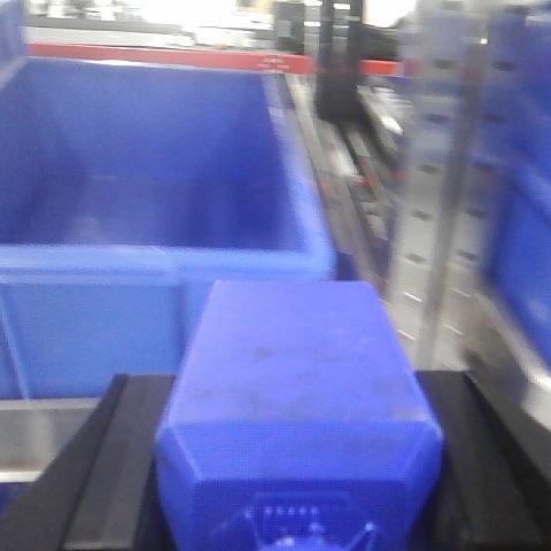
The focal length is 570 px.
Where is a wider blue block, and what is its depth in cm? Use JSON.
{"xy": [299, 436], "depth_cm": 7.5}
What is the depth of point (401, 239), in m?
0.606
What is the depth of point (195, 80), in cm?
79.5
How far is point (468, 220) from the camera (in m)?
0.598
